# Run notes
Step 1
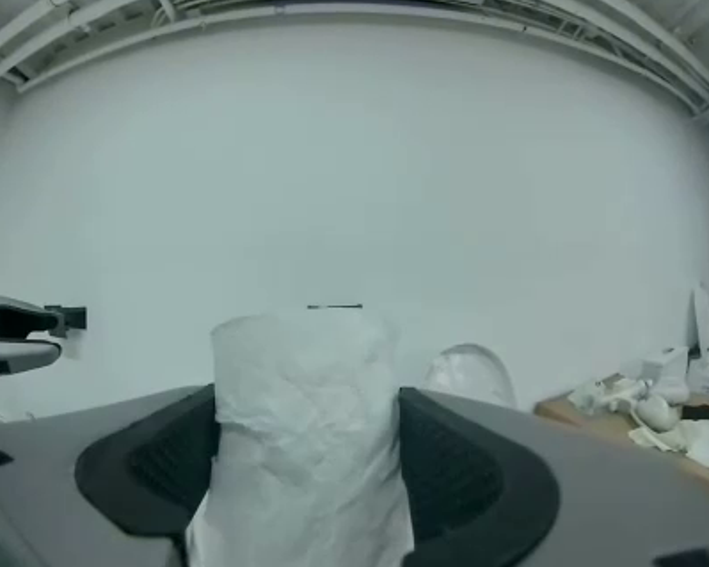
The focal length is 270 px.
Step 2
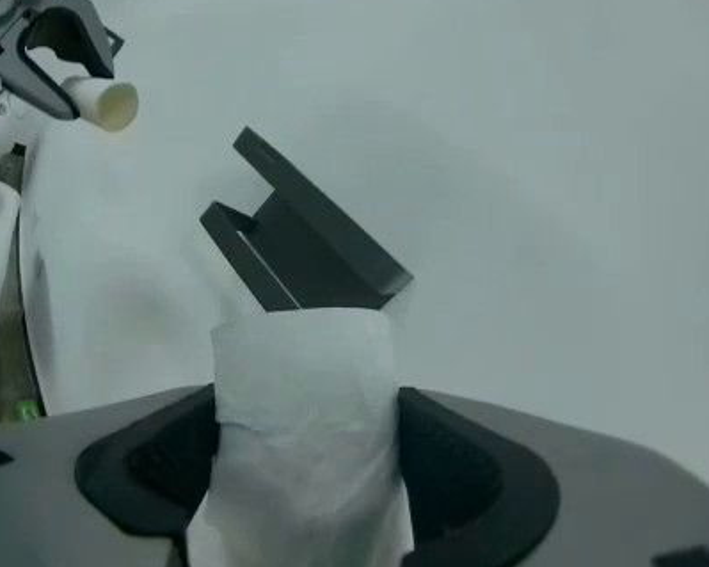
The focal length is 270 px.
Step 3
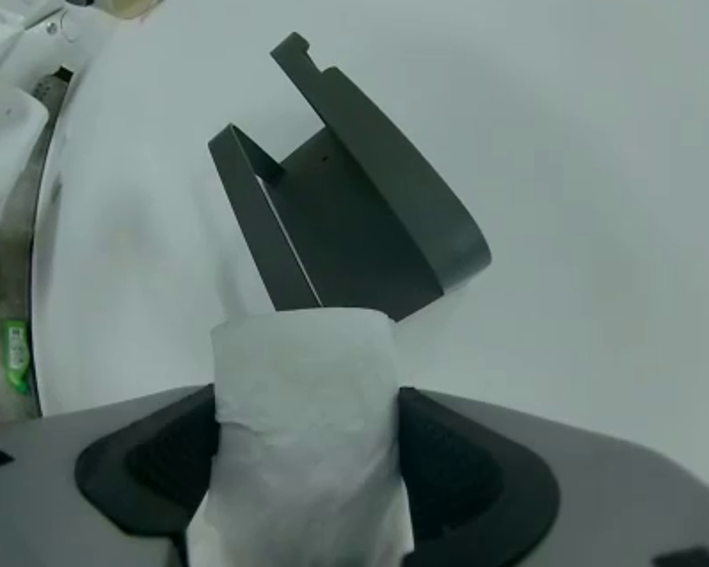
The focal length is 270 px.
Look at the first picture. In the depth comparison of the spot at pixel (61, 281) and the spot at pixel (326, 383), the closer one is the spot at pixel (326, 383).
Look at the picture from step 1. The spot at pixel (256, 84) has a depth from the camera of 927 millimetres.
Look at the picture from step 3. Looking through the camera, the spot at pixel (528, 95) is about 167 millimetres away.
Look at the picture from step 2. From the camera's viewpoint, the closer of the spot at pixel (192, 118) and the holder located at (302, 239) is the holder located at (302, 239).
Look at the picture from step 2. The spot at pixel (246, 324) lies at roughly 84 millimetres from the camera.
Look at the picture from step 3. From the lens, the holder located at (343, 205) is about 207 millimetres away.
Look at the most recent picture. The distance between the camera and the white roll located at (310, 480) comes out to 71 millimetres.
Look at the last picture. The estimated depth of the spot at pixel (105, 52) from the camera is 542 millimetres.
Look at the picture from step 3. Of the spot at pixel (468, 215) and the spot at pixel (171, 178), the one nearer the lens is the spot at pixel (468, 215).
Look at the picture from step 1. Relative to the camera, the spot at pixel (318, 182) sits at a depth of 943 millimetres.
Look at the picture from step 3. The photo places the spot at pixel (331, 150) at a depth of 212 millimetres.
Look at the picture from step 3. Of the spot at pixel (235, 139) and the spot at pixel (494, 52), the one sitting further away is the spot at pixel (494, 52).
